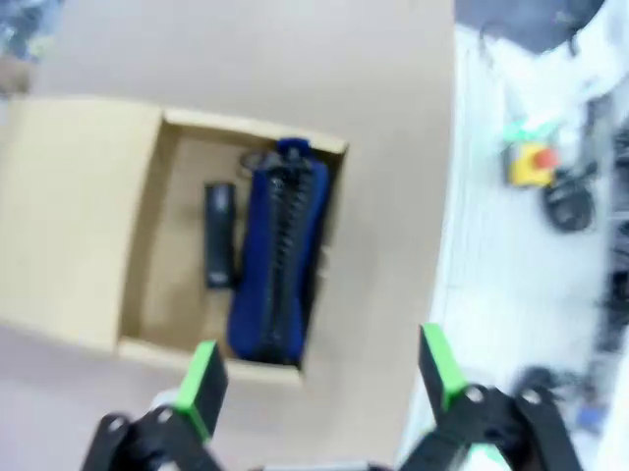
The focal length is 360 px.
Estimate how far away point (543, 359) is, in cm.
64.2
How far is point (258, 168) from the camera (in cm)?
30.1
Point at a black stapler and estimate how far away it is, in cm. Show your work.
Position in the image: (218, 236)
Opposite edges: (219, 181), (220, 287)
Size in pixels = √((220 - 219)² + (287 - 181)²) = 106 px
Real size ≈ 10.8 cm
Depth = focal length · real size / size in pixels = 360 · 10.8 / 106 = 36.7 cm
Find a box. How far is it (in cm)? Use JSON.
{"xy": [74, 212], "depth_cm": 27.9}
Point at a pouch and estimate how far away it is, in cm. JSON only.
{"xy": [279, 254], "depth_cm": 29.6}
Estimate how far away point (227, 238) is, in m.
0.350
